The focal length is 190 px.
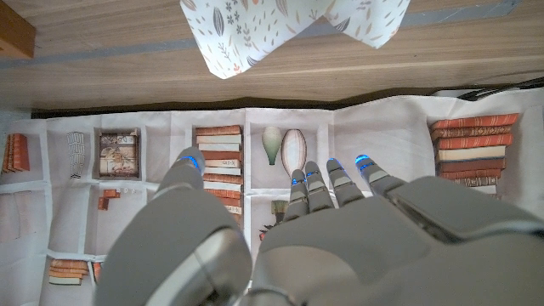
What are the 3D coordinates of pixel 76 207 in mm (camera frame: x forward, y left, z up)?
(562, 585, -125)

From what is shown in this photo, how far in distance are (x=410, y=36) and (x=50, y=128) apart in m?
0.950

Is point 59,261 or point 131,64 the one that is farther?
point 59,261

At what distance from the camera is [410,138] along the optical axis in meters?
0.375

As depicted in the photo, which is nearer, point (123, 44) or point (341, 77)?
point (123, 44)

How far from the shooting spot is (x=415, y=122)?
373 millimetres

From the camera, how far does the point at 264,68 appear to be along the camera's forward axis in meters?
0.329

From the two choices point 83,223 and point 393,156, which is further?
point 83,223

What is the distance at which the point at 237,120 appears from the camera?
18.13 inches

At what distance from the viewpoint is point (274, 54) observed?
28.8 centimetres

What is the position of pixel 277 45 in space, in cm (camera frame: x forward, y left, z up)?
(17.0, -0.4, 9.7)

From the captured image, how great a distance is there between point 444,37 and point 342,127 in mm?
219

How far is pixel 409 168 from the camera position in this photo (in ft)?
1.246

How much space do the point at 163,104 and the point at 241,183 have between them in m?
0.301

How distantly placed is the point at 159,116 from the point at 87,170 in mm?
294

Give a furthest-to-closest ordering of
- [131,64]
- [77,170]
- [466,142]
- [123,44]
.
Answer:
[77,170], [466,142], [131,64], [123,44]

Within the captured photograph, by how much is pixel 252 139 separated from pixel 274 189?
0.402ft

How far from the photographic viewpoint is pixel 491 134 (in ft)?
1.213

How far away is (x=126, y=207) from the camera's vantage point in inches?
21.46

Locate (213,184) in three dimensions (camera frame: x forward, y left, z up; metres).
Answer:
(0.478, 0.150, -0.052)

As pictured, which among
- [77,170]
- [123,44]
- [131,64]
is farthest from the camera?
[77,170]

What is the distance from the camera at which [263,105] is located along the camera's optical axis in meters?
0.487

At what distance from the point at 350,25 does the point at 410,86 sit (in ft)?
1.004
